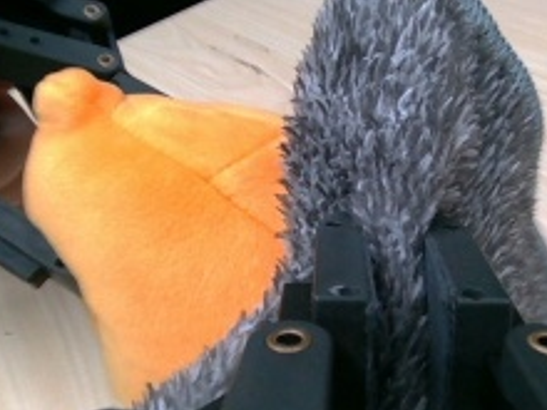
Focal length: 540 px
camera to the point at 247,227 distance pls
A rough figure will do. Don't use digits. Fifteen centimetres
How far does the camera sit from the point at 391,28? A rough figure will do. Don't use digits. Ten centimetres
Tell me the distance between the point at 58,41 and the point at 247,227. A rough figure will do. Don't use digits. Ten centimetres
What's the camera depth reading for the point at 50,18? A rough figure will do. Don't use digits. Twenty centimetres
